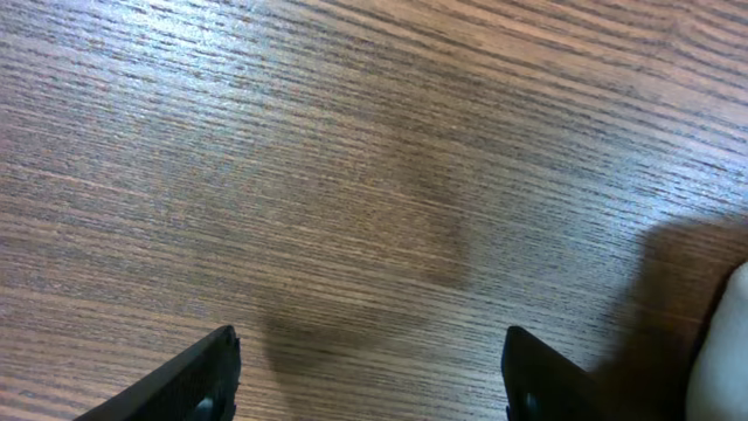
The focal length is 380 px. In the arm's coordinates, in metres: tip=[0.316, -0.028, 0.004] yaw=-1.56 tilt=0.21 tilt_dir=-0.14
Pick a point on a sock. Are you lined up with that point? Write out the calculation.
Sock: at (718, 385)
Going straight down, the gripper lands at: (369, 313)
Error right in the image ~ 0.111 m
Error up in the image ~ -0.025 m
Image right, in the arm's axes = (cos(yaw), sin(yaw)) = (cos(-1.56), sin(-1.56)) = (0.011, -1.000)
Image up, in the arm's axes = (-sin(yaw), cos(yaw)) = (1.000, 0.011)
Move = error right * image right + error up * image up = 0.111 * (0.011, -1.000) + (-0.025) * (1.000, 0.011) = (-0.024, -0.111) m
Goal = tip + move = (0.316, -0.028) + (-0.024, -0.111) = (0.292, -0.139) m
Length of the move = sqrt((-0.024)**2 + (-0.111)**2) = 0.114 m
Lined up (within 0.02 m)? 0.114 >= 0.02, so no
